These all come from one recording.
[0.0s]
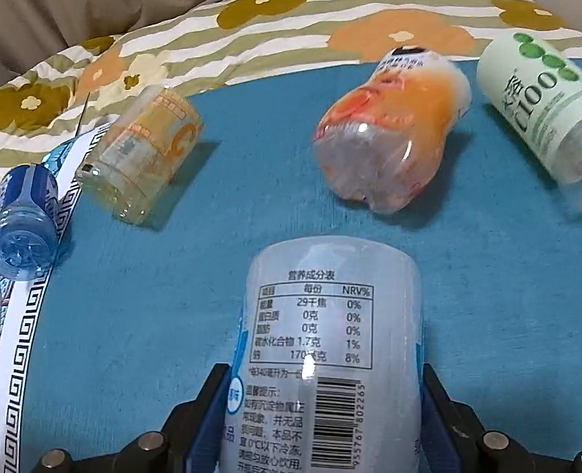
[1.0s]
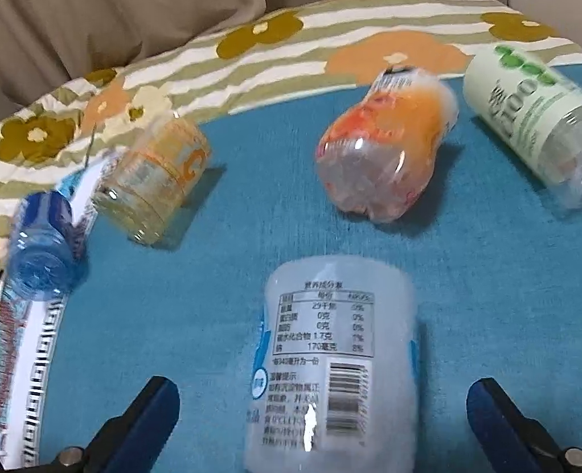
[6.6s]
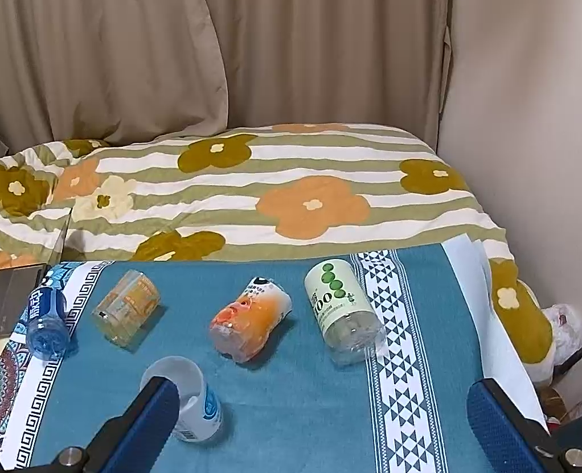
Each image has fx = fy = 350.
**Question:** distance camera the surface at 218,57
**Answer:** About 115.2 cm from the camera.

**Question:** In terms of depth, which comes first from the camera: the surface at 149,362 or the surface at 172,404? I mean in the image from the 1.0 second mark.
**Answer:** That's the surface at 172,404.

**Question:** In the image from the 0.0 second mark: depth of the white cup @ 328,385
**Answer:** Somewhere near 7.6 cm.

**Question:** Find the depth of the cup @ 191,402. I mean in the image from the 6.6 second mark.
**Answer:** It's 26.9 cm away.

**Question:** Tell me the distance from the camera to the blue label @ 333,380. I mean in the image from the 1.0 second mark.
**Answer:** Around 9.2 cm.

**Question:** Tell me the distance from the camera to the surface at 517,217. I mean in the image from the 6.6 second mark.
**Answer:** Roughly 90.0 cm.

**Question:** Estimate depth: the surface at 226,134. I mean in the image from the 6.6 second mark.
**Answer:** 128.4 cm from the camera.

